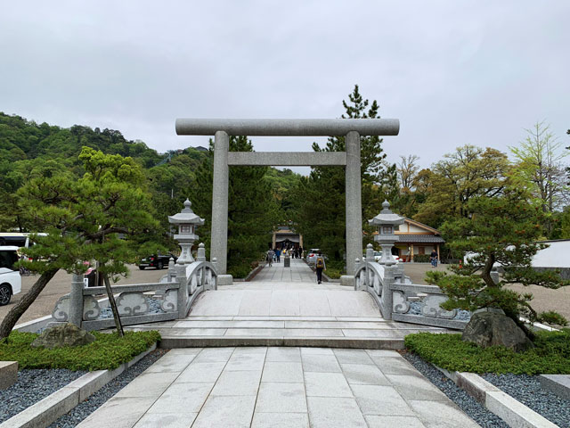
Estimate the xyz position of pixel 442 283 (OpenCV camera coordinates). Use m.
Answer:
(2.31, 1.03, 5.00)

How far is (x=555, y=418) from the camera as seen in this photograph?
3107 millimetres

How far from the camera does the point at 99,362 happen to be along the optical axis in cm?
422

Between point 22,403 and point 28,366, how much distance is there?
0.97 meters

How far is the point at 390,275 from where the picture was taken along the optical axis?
7340 mm

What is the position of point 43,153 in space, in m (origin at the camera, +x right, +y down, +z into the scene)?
(-36.16, -8.99, 50.81)

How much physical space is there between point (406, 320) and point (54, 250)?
6288mm

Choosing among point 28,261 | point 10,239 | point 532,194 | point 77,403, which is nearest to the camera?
point 77,403

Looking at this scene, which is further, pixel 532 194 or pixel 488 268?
pixel 532 194

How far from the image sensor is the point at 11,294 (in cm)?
1061

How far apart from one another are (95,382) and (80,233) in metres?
2.34

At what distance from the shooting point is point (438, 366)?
15.3 ft

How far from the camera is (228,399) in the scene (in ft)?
12.0

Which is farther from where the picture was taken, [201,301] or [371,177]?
[371,177]

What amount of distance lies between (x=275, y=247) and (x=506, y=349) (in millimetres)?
46981

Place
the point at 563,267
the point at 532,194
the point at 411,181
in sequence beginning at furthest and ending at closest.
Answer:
the point at 411,181, the point at 532,194, the point at 563,267

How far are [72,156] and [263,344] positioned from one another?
51.4 meters

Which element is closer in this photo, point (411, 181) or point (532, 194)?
point (532, 194)

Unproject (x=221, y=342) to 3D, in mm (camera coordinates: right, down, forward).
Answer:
(-1097, 2216, 5852)

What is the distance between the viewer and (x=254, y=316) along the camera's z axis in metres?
7.45

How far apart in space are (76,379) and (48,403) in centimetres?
70

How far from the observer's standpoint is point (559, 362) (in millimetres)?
4230

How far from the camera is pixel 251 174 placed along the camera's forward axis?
16.0 m
